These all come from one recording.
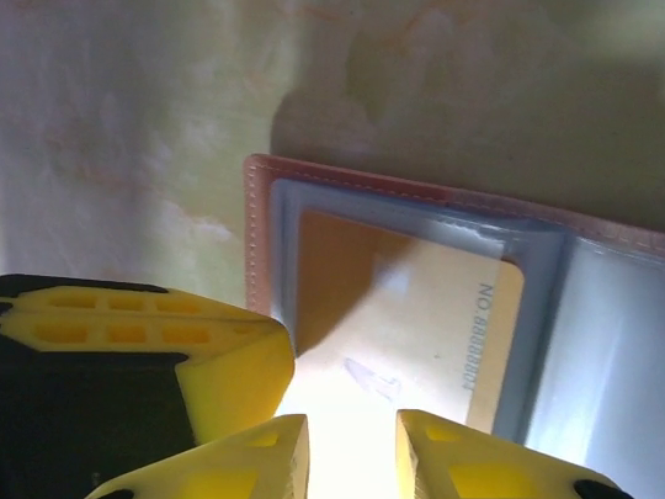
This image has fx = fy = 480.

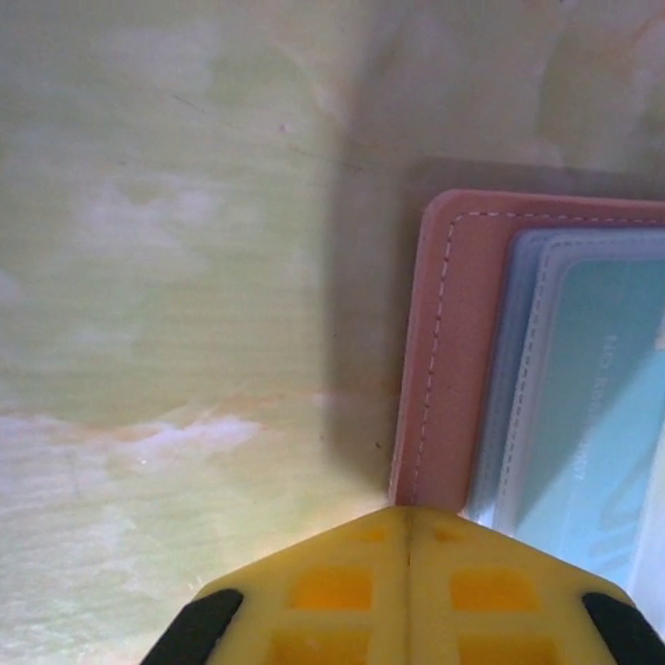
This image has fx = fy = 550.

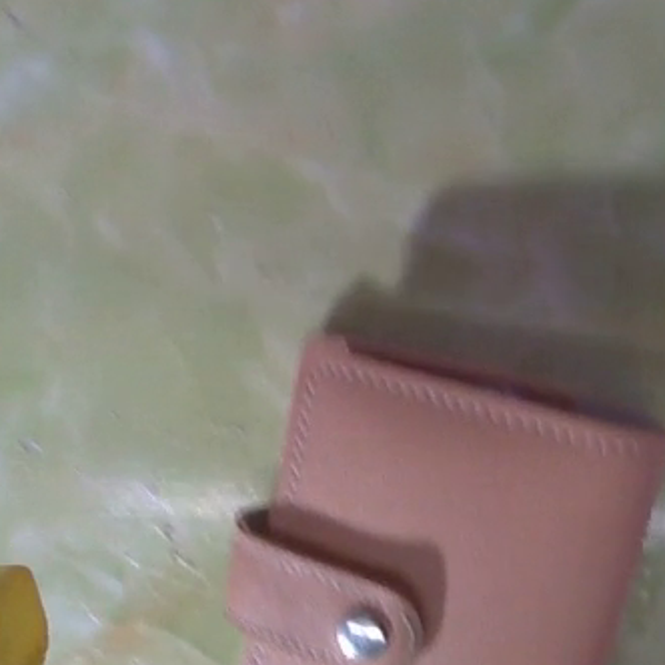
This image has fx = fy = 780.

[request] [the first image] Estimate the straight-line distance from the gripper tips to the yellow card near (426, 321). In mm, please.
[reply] About 28 millimetres
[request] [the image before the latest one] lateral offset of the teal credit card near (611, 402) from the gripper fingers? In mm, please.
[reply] 38 millimetres right
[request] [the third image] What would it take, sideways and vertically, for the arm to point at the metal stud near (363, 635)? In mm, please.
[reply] 7 millimetres left; 54 millimetres down
